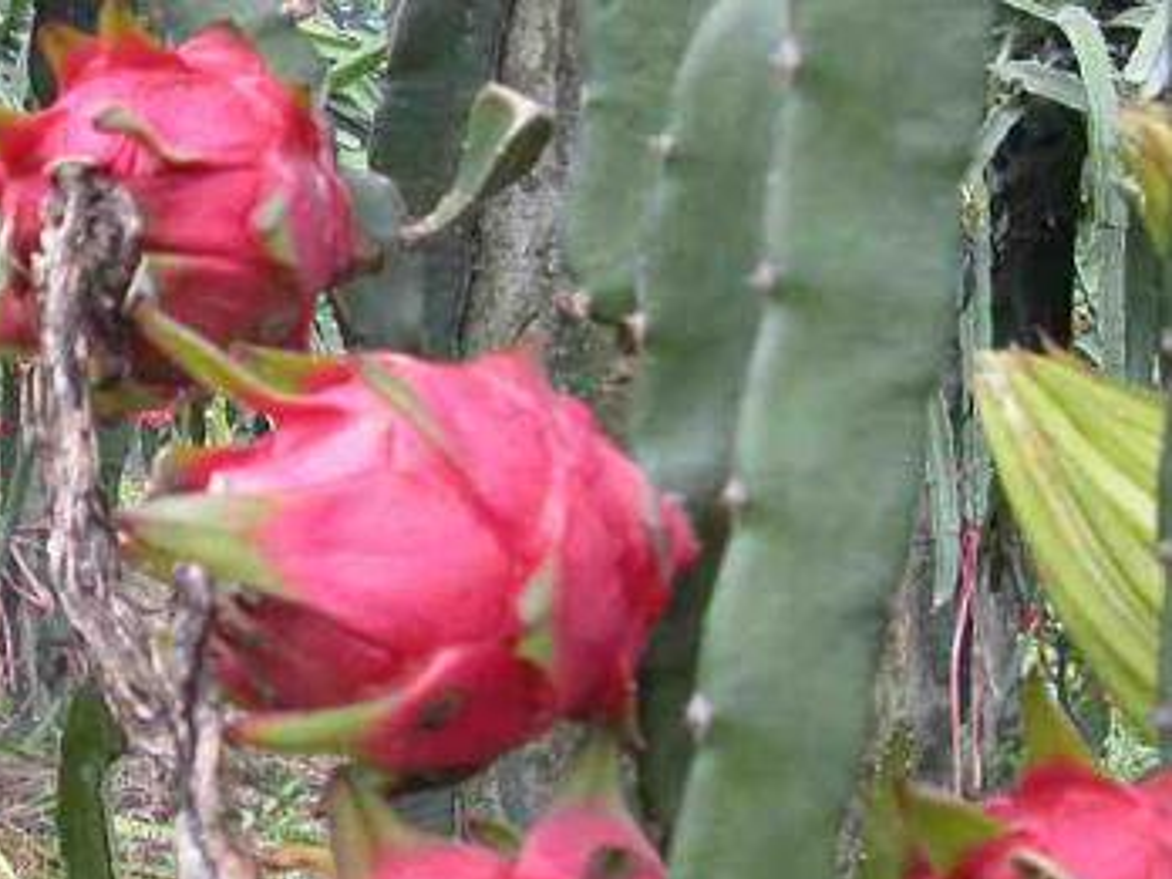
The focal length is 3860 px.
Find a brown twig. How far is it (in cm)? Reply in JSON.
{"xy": [92, 557], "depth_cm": 90.1}
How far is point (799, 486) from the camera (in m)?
0.833
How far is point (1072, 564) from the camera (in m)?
1.116
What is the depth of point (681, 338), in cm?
91.5
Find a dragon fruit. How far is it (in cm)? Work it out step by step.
Location: (412, 554)
Endpoints: (163, 486), (655, 621)
Apparent size = √((655 − 163)² + (621 − 486)²) = 510 px
True size ≈ 11.1 cm
Distance = focal length × true size ÷ apparent size = 3860 × 11.1 ÷ 510 = 84.0 cm
